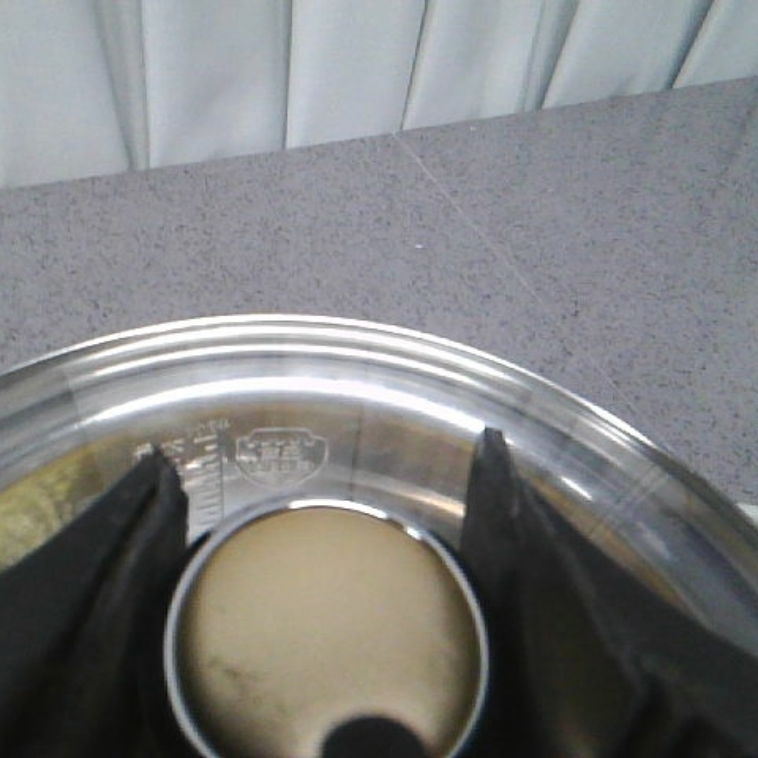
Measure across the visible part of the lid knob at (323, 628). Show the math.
Actual size ~ 4.0 cm
Endpoints: (166, 628), (485, 628)
Apparent size = 485 - 166 = 319 px
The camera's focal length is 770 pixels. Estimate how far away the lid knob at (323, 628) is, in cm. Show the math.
Distance = focal length * actual size / apparent size = 770 * 4.0 / 319 = 9.7 cm
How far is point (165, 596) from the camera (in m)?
0.105
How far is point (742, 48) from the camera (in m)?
0.671
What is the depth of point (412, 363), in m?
0.209
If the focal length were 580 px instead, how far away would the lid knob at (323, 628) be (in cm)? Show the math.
Distance = focal length * actual size / apparent size = 580 * 4.0 / 319 = 7.3 cm
